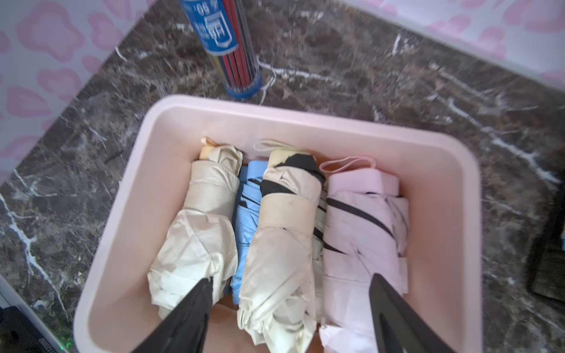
Distance from camera: which is greater, the blue umbrella seen at [244, 214] or the storage box seen at [306, 117]?
blue umbrella

Depth estimate for the pink umbrella seen at [363, 232], please. I need it in centimeters. Leave out the unit.
17.0

Give me the range from the camera to the plain cream umbrella seen at [202, 226]. I need it in centimeters. Leave out the unit.
19.7

Is point [477, 61] less than 20 centimetres away from where the picture was taken? Return a boolean.
false

How far away from the viewer does point [51, 311] sit? I need it in centimeters. Leave out the unit.
30.1

how far apart the storage box seen at [306, 117] and the plain cream umbrella seen at [202, 226]
I need it in centimeters. Leave out the unit.
14.1

